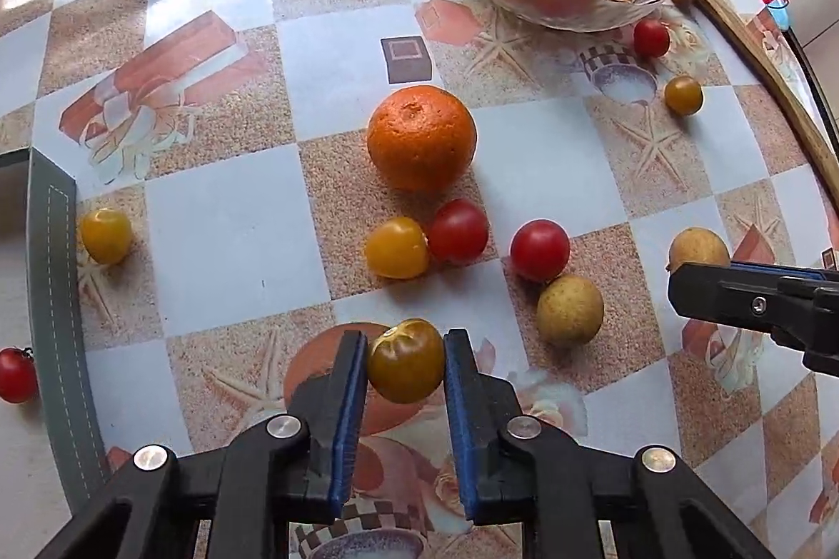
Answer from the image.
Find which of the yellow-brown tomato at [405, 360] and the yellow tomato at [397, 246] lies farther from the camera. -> The more distant is the yellow tomato.
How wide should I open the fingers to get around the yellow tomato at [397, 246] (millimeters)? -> 22 mm, roughly.
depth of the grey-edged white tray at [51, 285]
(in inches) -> It's 5 in away.
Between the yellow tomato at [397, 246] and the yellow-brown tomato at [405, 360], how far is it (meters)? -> About 0.05 m.
